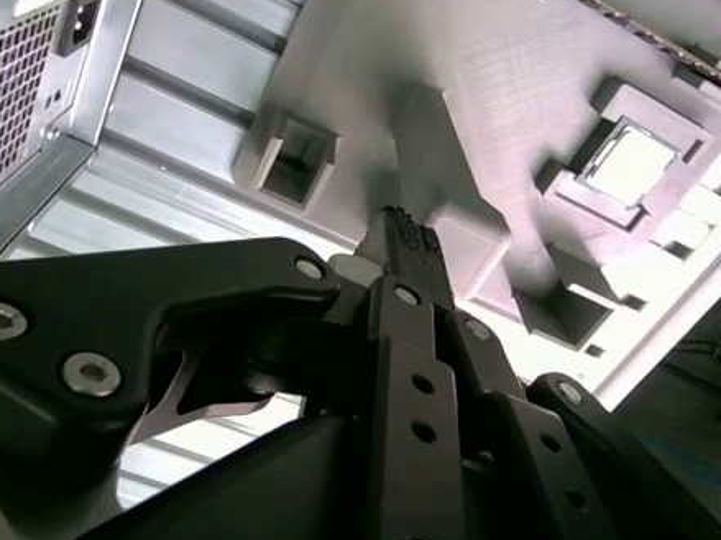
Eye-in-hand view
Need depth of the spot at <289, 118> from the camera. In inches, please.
approximately 12.3 in

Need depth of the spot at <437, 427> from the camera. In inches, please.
approximately 3.4 in

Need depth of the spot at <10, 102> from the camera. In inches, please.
approximately 9.0 in

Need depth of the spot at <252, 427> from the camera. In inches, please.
approximately 17.2 in

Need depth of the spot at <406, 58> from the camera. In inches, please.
approximately 12.1 in

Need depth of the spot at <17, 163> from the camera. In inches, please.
approximately 10.3 in

